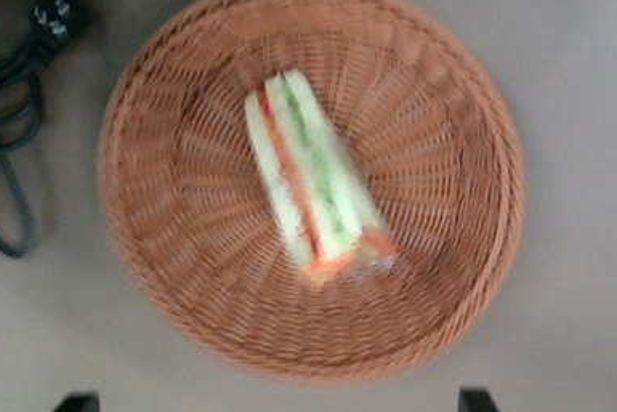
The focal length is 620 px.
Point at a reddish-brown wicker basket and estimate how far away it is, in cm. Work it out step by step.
Location: (420, 117)
Edges: (100, 178), (521, 178)
Span in pixels = 521 - 100 = 421 px
True span ≈ 28.1 cm
Distance from the camera = focal length · true span / span in pixels = 620 · 28.1 / 421 = 41.4 cm
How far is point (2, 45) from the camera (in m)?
0.457
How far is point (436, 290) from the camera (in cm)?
44.9
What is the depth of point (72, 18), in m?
0.434
